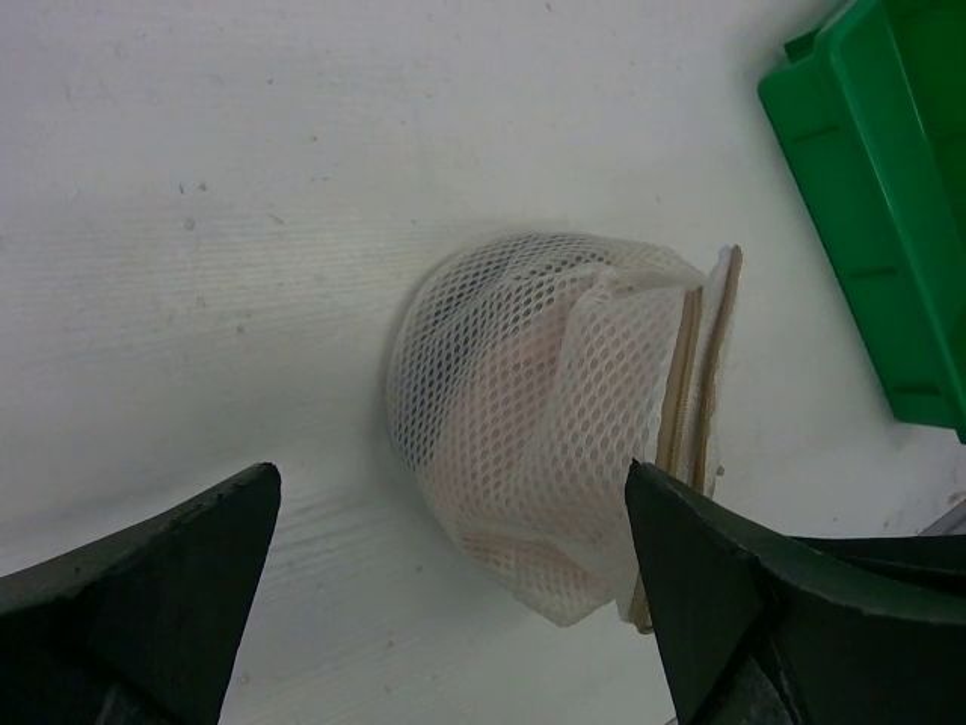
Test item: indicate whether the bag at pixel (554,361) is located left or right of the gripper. right
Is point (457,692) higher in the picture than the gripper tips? no
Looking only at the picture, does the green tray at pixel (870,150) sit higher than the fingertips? yes
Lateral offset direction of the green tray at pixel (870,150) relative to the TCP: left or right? right
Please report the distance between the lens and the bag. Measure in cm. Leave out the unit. 21.6
